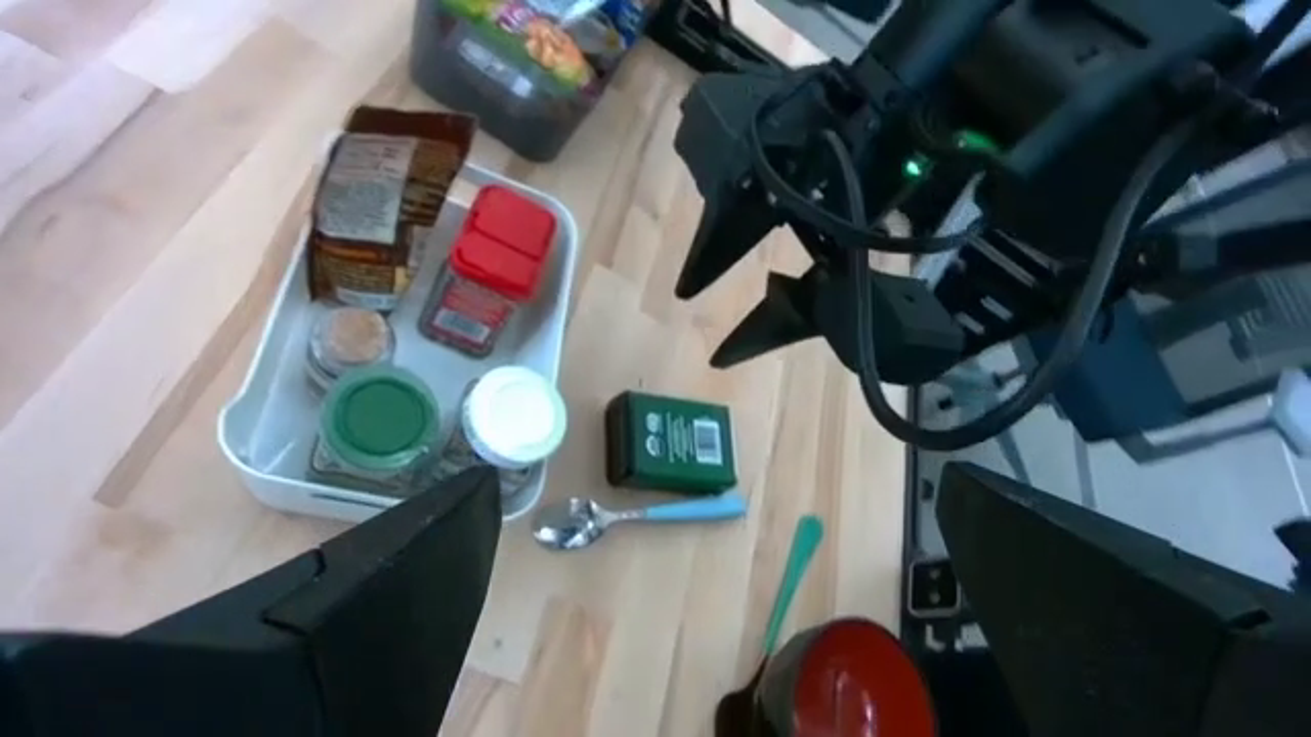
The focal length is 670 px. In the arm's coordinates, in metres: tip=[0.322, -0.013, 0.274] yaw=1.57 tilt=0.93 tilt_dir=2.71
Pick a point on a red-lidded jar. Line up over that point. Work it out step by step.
Red-lidded jar: pixel (488, 279)
Where the gripper would land: (404, 637)
Error right in the image ~ -0.001 m
Error up in the image ~ 0.165 m
Image right, in the arm's axes = (cos(yaw), sin(yaw)) = (cos(1.57), sin(1.57)) = (0.001, 1.000)
Image up, in the arm's axes = (-sin(yaw), cos(yaw)) = (-1.000, 0.001)
Move = error right * image right + error up * image up = -0.001 * (0.001, 1.000) + 0.165 * (-1.000, 0.001) = (-0.165, -0.001) m
Target = tip + move = (0.322, -0.013) + (-0.165, -0.001) = (0.157, -0.014) m
Distance to move = sqrt((-0.165)**2 + (-0.001)**2) = 0.165 m
Lined up before moving (within 0.02 m)? 0.165 >= 0.02, so no
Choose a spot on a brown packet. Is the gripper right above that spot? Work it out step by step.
Brown packet: pixel (398, 154)
Where the gripper would land: (404, 637)
Error right in the image ~ -0.056 m
Error up in the image ~ 0.218 m
Image right, in the arm's axes = (cos(yaw), sin(yaw)) = (cos(1.57), sin(1.57)) = (0.001, 1.000)
Image up, in the arm's axes = (-sin(yaw), cos(yaw)) = (-1.000, 0.001)
Move = error right * image right + error up * image up = -0.056 * (0.001, 1.000) + 0.218 * (-1.000, 0.001) = (-0.218, -0.056) m
Target = tip + move = (0.322, -0.013) + (-0.218, -0.056) = (0.104, -0.069) m
Distance to move = sqrt((-0.218)**2 + (-0.056)**2) = 0.225 m
Lined up (within 0.02 m)? 0.225 >= 0.02, so no
